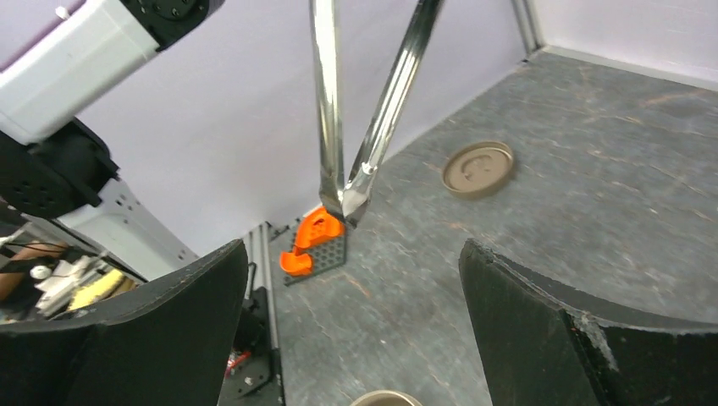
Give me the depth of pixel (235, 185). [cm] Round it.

81 centimetres

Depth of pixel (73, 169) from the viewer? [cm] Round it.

37 centimetres

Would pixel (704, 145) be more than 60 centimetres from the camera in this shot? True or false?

false

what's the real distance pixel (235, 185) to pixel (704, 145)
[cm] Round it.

78 centimetres

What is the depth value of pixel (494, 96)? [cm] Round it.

72 centimetres

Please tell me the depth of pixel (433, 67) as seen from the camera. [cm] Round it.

78 centimetres

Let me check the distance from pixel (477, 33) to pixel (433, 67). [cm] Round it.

11 centimetres

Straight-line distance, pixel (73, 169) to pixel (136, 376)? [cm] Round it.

39 centimetres

